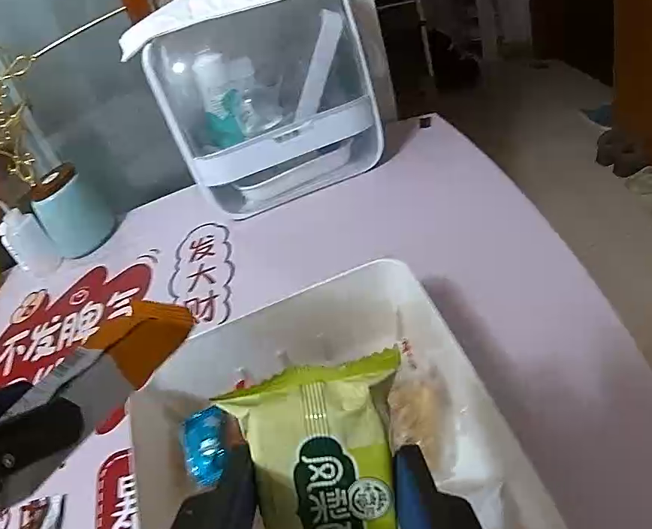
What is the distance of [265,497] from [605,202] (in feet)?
5.957

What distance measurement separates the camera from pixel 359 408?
10.7 centimetres

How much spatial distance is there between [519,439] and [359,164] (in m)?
0.417

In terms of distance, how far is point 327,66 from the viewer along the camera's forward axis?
51.4cm

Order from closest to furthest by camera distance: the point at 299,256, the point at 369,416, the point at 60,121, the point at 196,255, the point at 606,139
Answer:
the point at 369,416 < the point at 299,256 < the point at 196,255 < the point at 60,121 < the point at 606,139

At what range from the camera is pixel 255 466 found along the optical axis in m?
0.104

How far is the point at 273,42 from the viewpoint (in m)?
0.495

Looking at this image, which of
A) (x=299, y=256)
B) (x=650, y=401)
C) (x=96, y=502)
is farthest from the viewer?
(x=299, y=256)

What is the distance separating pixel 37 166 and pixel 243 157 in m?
0.437

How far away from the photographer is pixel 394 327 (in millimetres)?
395

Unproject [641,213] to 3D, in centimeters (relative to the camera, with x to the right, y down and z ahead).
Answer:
(118.9, -24.2, 144.3)

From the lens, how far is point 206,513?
0.262 feet

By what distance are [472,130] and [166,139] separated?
1.717m

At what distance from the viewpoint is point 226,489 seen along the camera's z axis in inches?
3.48

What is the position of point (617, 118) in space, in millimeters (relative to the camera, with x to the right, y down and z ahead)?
(1298, -717, 1710)

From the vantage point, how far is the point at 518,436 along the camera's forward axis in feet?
1.016

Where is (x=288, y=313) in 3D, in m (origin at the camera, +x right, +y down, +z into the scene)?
(-0.030, 0.038, 0.362)

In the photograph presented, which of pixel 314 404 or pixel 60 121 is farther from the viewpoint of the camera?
pixel 60 121

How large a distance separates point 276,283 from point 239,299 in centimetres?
4.5

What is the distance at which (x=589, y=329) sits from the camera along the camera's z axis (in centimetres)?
36.0

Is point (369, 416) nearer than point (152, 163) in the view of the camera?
Yes

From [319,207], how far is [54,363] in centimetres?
40.0

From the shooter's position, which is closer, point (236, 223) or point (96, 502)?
point (96, 502)
